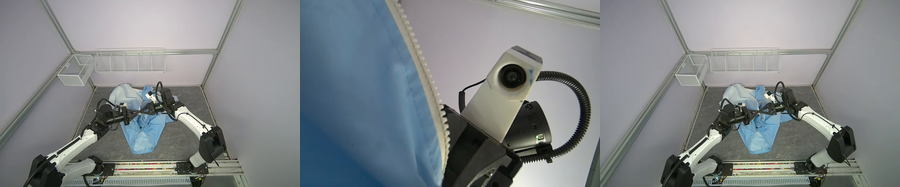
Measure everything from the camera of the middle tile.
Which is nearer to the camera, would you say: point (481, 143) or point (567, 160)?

point (481, 143)

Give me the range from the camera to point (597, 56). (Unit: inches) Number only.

30.5

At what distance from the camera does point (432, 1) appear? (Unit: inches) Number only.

29.9

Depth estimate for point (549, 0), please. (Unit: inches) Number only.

28.5

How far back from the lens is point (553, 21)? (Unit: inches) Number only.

30.3

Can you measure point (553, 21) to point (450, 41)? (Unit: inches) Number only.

16.5

